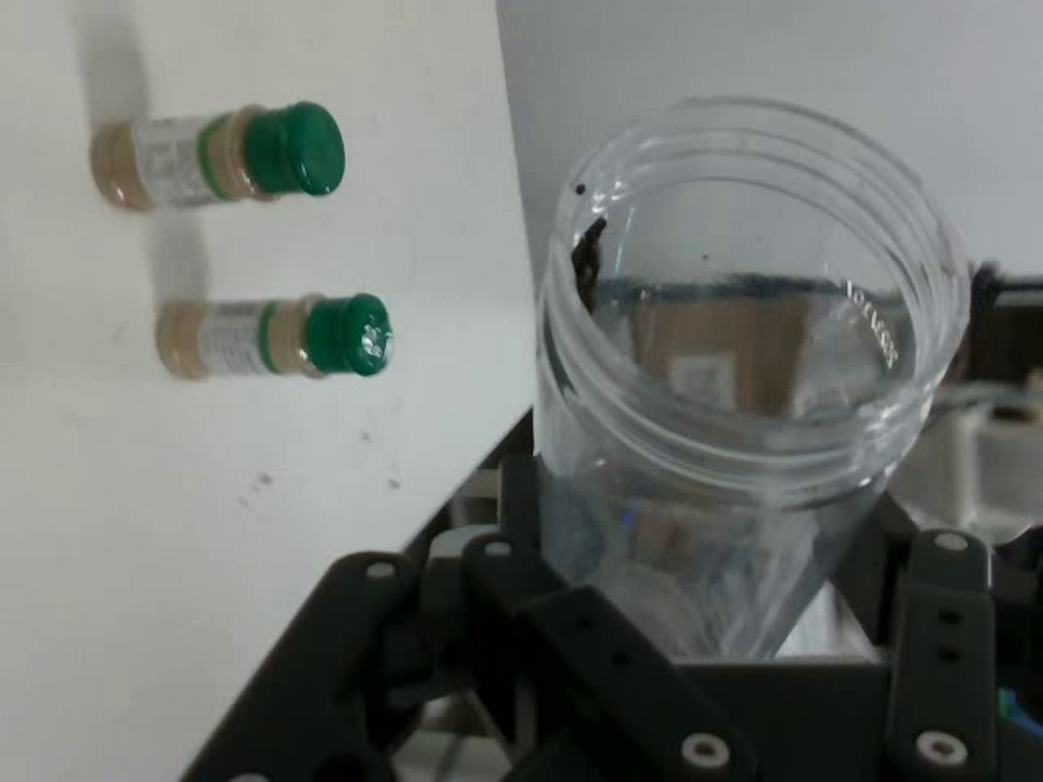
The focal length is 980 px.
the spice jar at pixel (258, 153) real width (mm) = 33
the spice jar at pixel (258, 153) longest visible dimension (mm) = 107
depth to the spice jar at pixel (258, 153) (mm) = 383
